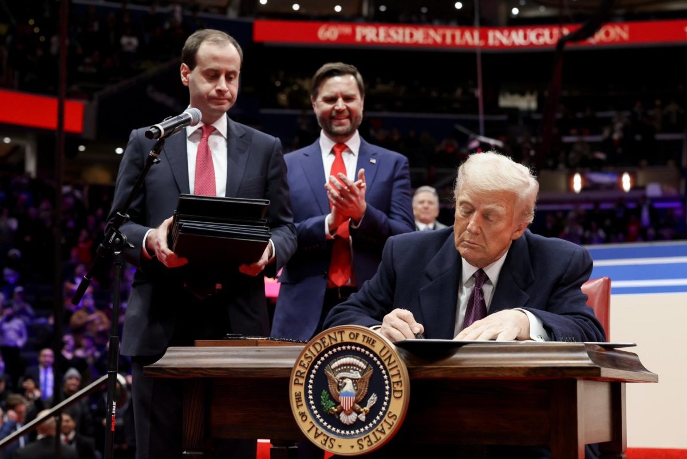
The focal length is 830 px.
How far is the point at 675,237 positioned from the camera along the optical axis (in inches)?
600

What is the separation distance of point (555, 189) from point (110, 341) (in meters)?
15.5

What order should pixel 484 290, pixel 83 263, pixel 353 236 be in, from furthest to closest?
pixel 83 263 → pixel 353 236 → pixel 484 290

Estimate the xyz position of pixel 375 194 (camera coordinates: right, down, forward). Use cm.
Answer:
(12, -13, 310)

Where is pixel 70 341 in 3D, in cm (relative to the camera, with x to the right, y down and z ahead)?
(-305, 125, 921)

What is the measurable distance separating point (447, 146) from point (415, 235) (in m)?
15.3

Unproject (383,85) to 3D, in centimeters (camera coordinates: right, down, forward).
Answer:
(96, -348, 1991)

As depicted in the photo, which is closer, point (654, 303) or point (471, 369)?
point (471, 369)

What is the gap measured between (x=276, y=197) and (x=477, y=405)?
141 centimetres

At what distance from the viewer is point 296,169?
3.17 meters

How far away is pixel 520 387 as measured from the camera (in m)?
1.39

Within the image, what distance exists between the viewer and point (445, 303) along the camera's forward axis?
2.00m

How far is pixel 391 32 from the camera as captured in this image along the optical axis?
18828 mm

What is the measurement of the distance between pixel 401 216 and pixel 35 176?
14913 mm

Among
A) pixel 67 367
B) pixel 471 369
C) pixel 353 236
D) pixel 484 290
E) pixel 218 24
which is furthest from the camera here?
pixel 218 24

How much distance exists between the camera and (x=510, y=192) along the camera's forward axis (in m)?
1.94

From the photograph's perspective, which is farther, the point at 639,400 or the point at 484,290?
the point at 639,400

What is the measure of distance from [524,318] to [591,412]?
0.26m

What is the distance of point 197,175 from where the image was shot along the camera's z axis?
258 cm

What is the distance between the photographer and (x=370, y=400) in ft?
4.54

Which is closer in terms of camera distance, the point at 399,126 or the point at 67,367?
the point at 67,367

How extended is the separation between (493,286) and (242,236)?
0.66m

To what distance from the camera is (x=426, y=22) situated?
19.8 metres
